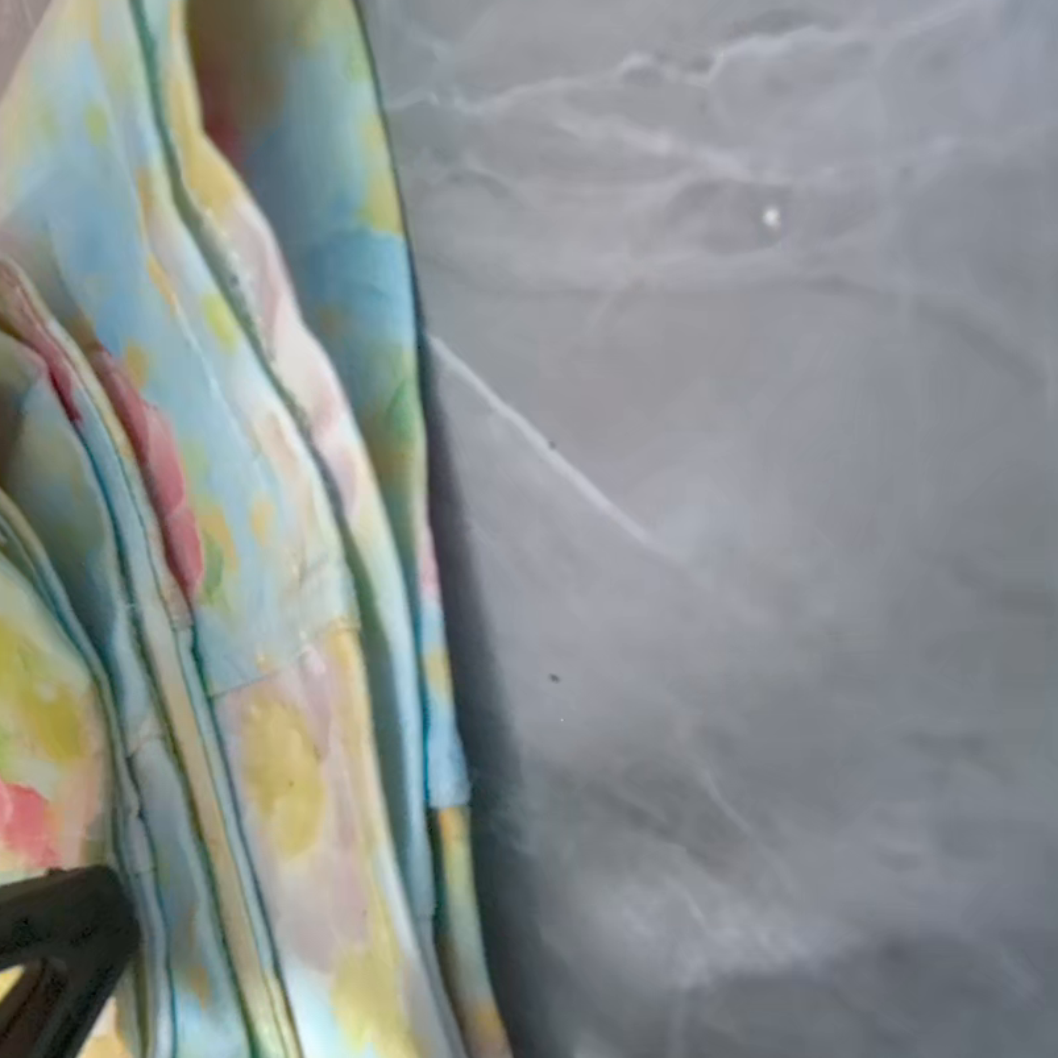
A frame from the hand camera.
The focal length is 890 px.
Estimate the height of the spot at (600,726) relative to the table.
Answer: 0.0 cm.
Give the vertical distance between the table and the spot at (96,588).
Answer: 1.5 cm.
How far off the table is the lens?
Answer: 8.4 cm.
